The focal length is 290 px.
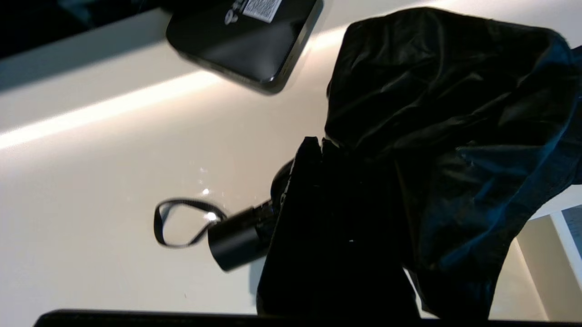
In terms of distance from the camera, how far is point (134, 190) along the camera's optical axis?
261mm

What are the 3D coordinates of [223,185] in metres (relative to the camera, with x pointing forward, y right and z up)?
(0.255, -0.060, -0.018)

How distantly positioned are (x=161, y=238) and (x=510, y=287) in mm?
393

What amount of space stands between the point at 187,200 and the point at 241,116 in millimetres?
89

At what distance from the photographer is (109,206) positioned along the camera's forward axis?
0.855 feet

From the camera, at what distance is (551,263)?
30.3cm

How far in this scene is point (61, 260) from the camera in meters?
0.26

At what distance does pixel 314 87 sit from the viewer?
0.858 feet

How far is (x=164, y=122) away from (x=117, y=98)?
0.175 feet

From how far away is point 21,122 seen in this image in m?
0.28

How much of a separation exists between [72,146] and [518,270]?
50.2 cm

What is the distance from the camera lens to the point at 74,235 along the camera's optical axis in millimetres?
259

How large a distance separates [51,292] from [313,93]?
0.953 ft

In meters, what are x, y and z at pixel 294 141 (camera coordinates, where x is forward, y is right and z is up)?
(0.255, 0.002, 0.021)

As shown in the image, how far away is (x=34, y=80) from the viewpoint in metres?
0.28

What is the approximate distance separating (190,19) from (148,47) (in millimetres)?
60

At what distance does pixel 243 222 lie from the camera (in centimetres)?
20.3

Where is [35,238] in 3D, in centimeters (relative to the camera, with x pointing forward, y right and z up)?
(26.2, -23.3, -6.7)
